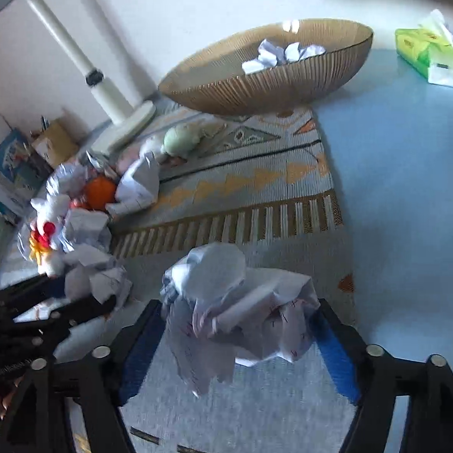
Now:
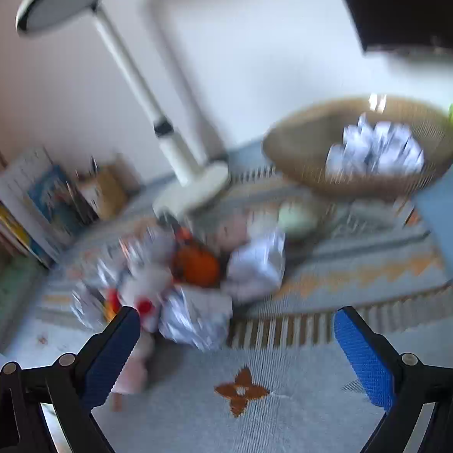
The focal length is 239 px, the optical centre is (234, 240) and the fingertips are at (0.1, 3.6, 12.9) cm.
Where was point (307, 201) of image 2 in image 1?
[195, 123]
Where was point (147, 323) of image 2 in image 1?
[53, 243]
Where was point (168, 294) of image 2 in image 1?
[65, 218]
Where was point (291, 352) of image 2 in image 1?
[147, 259]
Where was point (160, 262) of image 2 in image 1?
[71, 193]
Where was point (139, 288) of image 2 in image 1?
[46, 216]
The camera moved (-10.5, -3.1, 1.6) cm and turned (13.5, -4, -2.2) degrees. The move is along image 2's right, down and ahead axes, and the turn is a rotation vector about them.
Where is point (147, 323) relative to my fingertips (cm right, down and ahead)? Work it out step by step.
Same point in image 1: (53, 243)
Lens distortion: too large to triangulate
Estimated depth ≈ 19.1 cm
Right of the camera ≈ -7.7 cm
Down from the camera ≈ 7.4 cm
From the fingertips = (right, down, depth) - fingertips = (-7.7, 7.4, 19.1) - (0.1, 3.6, 12.9) = (-7.8, 3.8, 6.2) cm
Would the fingertips close on that exact spot? no
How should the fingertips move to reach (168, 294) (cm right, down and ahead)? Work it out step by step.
Same point in image 1: (65, 218)
Lens distortion: too large to triangulate
Estimated depth ≈ 19.8 cm
Right of the camera ≈ -5.8 cm
Down from the camera ≈ 4.8 cm
From the fingertips = (right, down, depth) - fingertips = (-5.8, 4.8, 19.8) - (0.1, 3.6, 12.9) = (-5.9, 1.2, 6.9) cm
Would the fingertips close on that exact spot? no
